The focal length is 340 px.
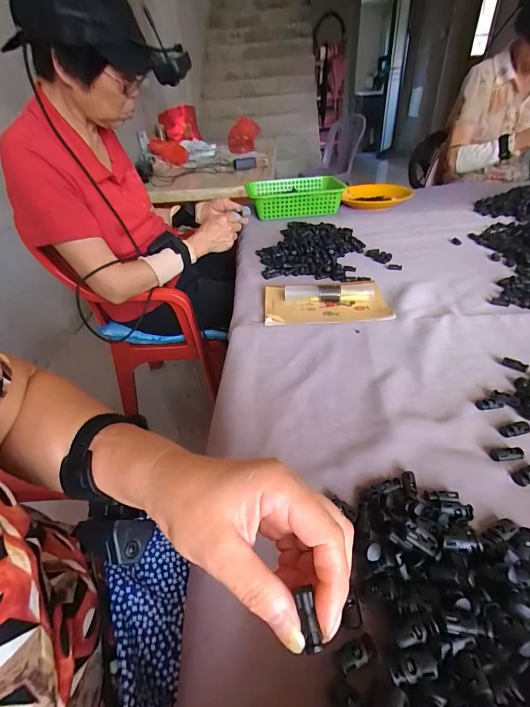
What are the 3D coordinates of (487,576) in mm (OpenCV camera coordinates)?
(152, 152, 231)

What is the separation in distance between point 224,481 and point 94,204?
701 mm

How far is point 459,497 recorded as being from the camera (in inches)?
11.60

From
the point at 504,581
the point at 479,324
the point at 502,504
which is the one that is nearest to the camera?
the point at 504,581

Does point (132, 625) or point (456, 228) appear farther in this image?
point (456, 228)

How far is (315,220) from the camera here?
1.051 m

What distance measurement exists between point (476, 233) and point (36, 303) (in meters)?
1.477

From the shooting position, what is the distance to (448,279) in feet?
2.161

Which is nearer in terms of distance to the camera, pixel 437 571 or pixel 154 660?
pixel 437 571

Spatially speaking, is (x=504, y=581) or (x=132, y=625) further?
(x=132, y=625)

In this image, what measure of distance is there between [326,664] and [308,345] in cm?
34.6

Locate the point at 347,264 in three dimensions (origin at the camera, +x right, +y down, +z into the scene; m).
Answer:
(0.184, -0.199, 0.756)

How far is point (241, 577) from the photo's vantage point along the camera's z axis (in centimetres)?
17.2

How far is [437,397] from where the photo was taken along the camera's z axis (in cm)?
39.6

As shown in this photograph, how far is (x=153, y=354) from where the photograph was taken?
2.919ft

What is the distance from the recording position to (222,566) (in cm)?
17.3

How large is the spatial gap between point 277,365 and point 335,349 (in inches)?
3.56

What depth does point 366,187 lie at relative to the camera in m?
1.165

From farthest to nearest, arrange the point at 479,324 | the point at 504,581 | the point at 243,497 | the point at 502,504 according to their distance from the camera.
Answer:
the point at 479,324 → the point at 502,504 → the point at 504,581 → the point at 243,497

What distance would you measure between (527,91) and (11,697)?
5.423 feet

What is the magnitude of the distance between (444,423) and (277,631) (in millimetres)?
277

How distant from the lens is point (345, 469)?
324 millimetres

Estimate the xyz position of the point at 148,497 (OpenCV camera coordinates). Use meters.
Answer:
(-0.072, 0.089, 0.209)
